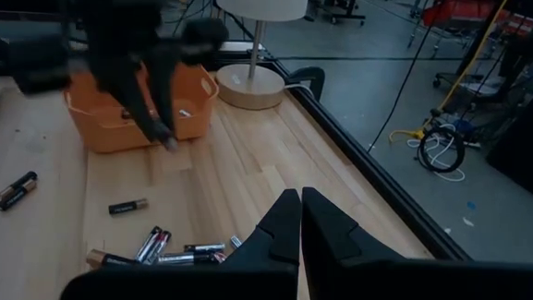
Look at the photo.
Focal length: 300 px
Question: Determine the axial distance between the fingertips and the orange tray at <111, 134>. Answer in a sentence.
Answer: The gripper's remaining advance to be level with the orange tray at <111, 134> is 28.0cm.

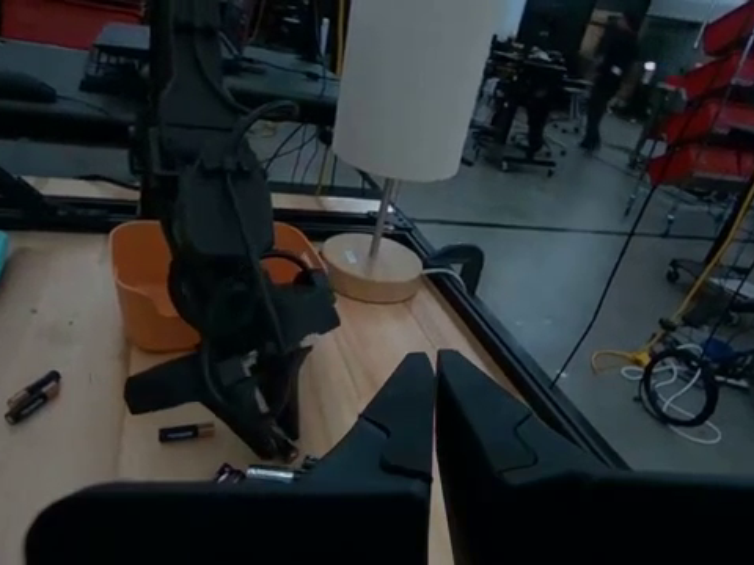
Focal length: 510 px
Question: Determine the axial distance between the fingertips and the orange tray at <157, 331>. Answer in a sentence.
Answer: The gripper's remaining advance to be level with the orange tray at <157, 331> is 32.7cm.

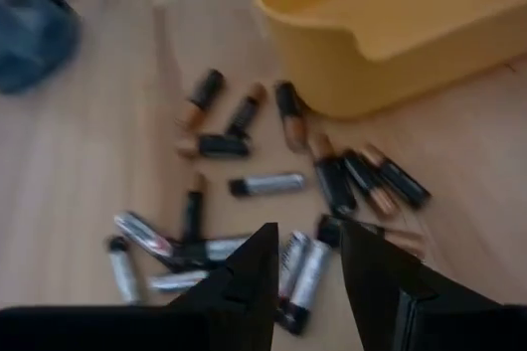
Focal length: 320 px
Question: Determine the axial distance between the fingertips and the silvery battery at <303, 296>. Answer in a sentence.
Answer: The gripper's remaining advance to be level with the silvery battery at <303, 296> is 2.2cm.

